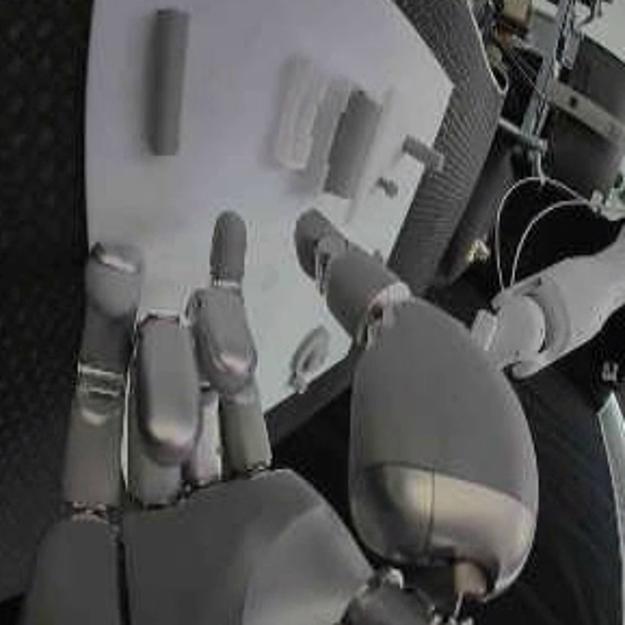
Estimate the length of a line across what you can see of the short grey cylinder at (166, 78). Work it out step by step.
Actual size ≈ 5.0 cm
Endpoints: (160, 155), (172, 10)
Size in the image = √((172 - 160)² + (155 - 10)²) = 145 px
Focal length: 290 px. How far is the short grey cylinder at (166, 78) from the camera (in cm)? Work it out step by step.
Depth = focal length × actual size / size in the image = 290 × 5.0 / 145 = 10.0 cm
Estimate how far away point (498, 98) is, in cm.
44.5
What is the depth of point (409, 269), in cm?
51.9
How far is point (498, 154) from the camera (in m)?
1.00
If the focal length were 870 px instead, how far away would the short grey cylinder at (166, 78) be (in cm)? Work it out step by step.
Depth = focal length × actual size / size in the image = 870 × 5.0 / 145 = 30.0 cm
